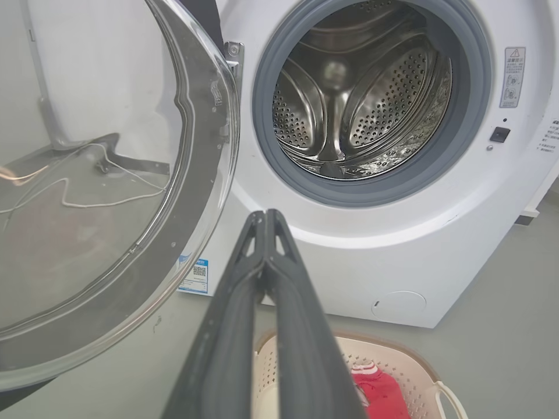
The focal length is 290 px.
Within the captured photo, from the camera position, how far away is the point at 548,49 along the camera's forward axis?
1.161ft

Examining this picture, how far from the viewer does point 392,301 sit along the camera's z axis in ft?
2.044

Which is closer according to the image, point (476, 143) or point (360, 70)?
point (476, 143)

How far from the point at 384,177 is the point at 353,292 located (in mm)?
254

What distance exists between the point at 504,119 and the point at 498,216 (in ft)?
0.547

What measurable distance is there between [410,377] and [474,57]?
1.629 ft

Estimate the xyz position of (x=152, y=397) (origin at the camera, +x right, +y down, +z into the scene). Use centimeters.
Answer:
(-22.4, 33.1, 49.6)

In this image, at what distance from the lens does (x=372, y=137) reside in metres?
0.822

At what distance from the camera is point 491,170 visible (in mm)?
461

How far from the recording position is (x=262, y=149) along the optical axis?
0.468m

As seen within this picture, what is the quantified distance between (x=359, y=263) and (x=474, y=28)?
1.343 ft

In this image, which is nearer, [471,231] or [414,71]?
[471,231]

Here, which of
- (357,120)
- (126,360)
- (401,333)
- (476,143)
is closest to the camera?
(476,143)

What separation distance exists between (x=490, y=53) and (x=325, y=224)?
349 mm

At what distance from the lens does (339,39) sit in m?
0.687

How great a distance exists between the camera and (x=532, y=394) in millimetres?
603

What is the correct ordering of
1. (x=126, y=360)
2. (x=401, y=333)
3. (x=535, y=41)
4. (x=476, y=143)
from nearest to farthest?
(x=535, y=41), (x=476, y=143), (x=126, y=360), (x=401, y=333)

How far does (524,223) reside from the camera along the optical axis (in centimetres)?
116.8

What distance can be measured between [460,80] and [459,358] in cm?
59.7

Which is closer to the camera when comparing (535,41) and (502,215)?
(535,41)

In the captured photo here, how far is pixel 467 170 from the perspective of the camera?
0.467 m

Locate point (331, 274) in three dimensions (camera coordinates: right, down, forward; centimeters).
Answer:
(10.3, 13.3, 58.8)

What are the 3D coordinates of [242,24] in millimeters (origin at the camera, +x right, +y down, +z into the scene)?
(-50, -247, 371)
